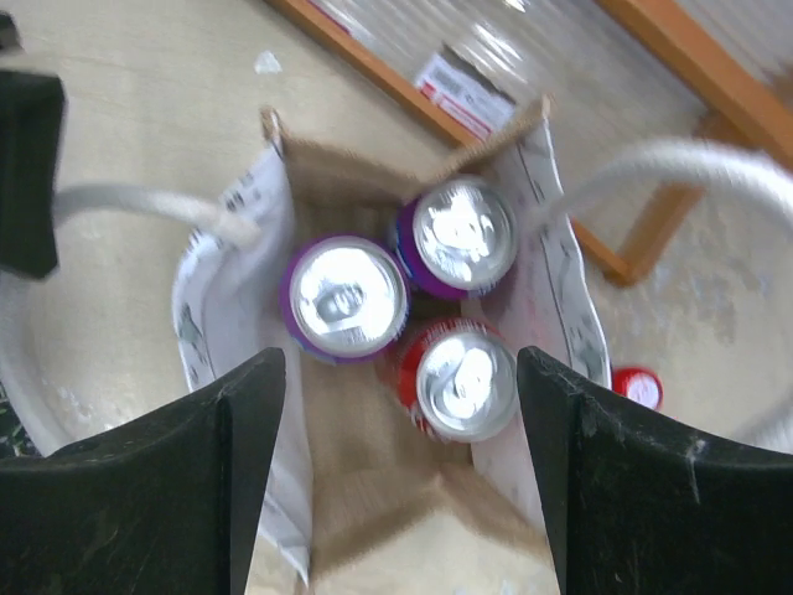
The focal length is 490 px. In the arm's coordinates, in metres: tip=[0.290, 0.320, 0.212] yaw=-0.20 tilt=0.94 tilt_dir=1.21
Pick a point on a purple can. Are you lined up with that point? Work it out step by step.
Purple can: at (342, 296)
Spot straight below the gripper: (365, 343)
Error right in the picture ≈ -0.010 m
Error up in the picture ≈ 0.021 m
Picture right, in the arm's axes = (cos(yaw), sin(yaw)) = (cos(-0.20), sin(-0.20)) = (0.980, -0.199)
Picture up, in the arm's axes = (-sin(yaw), cos(yaw)) = (0.199, 0.980)
Move = error right × picture right + error up × picture up = -0.010 × (0.980, -0.199) + 0.021 × (0.199, 0.980) = (-0.006, 0.023) m
Goal = tip + move = (0.290, 0.320) + (-0.006, 0.023) = (0.284, 0.343) m
Length of the move = √((-0.006)² + 0.023²) = 0.024 m
Lined up (within 0.02 m)? 0.024 ≥ 0.02, so no
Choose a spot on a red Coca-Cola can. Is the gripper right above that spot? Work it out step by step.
Red Coca-Cola can: at (450, 368)
Spot straight below the gripper: (365, 343)
Error right in the picture ≈ 0.041 m
Error up in the picture ≈ -0.013 m
Picture right, in the arm's axes = (cos(yaw), sin(yaw)) = (cos(-0.20), sin(-0.20)) = (0.980, -0.199)
Picture up, in the arm's axes = (-sin(yaw), cos(yaw)) = (0.199, 0.980)
Move = error right × picture right + error up × picture up = 0.041 × (0.980, -0.199) + (-0.013) × (0.199, 0.980) = (0.038, -0.021) m
Goal = tip + move = (0.290, 0.320) + (0.038, -0.021) = (0.328, 0.299) m
Length of the move = √(0.038² + (-0.021)²) = 0.043 m
Lined up (within 0.02 m)? 0.043 ≥ 0.02, so no
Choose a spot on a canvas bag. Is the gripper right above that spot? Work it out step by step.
Canvas bag: at (378, 477)
Spot straight below the gripper: (365, 343)
Error right in the picture ≈ 0.014 m
Error up in the picture ≈ -0.080 m
Picture right, in the arm's axes = (cos(yaw), sin(yaw)) = (cos(-0.20), sin(-0.20)) = (0.980, -0.199)
Picture up, in the arm's axes = (-sin(yaw), cos(yaw)) = (0.199, 0.980)
Move = error right × picture right + error up × picture up = 0.014 × (0.980, -0.199) + (-0.080) × (0.199, 0.980) = (-0.002, -0.081) m
Goal = tip + move = (0.290, 0.320) + (-0.002, -0.081) = (0.288, 0.239) m
Length of the move = √((-0.002)² + (-0.081)²) = 0.081 m
Lined up (within 0.02 m)? 0.081 ≥ 0.02, so no
